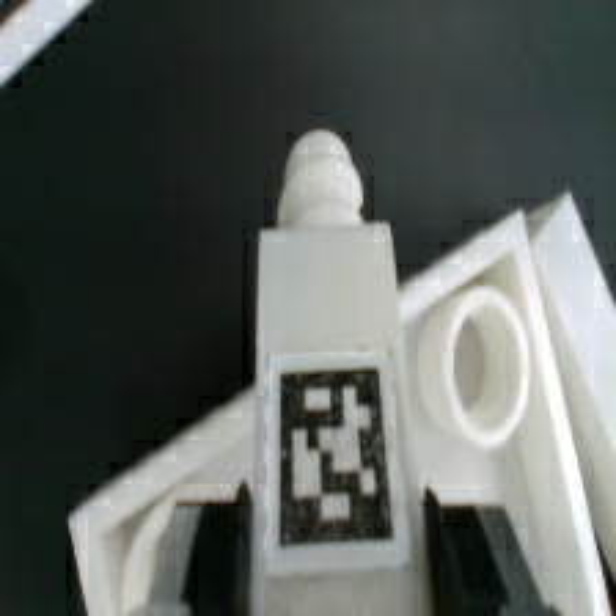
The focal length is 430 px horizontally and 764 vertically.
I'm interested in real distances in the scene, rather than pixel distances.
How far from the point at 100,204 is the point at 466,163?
15.3 cm

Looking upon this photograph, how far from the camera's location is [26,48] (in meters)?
0.17

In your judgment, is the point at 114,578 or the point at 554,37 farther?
the point at 554,37

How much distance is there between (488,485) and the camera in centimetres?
18.1

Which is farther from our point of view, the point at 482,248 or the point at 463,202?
the point at 463,202

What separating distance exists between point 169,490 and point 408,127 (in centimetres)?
12.7

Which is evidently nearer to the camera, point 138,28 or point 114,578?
point 114,578

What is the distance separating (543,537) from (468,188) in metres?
0.09

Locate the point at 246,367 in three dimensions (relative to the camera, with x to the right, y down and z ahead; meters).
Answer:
(-0.027, 0.014, 0.174)

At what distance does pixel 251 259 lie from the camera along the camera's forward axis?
0.18 m

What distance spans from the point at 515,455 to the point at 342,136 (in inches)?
4.15

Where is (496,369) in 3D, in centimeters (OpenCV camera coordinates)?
(7.4, 1.5, 17.4)

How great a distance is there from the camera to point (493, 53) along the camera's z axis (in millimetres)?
198

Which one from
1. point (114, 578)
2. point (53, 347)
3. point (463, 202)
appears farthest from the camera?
point (463, 202)

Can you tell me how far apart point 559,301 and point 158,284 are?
156mm

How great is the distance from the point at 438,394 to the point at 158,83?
5.17 inches

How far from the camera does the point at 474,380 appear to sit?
0.18m

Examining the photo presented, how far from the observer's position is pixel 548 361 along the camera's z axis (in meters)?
0.17

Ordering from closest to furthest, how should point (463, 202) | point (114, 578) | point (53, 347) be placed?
1. point (114, 578)
2. point (53, 347)
3. point (463, 202)

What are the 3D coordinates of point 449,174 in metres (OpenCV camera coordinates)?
(0.060, -0.032, 0.191)

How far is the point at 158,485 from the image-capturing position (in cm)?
14.2

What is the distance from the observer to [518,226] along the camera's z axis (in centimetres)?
16.1

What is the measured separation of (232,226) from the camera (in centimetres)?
17.7
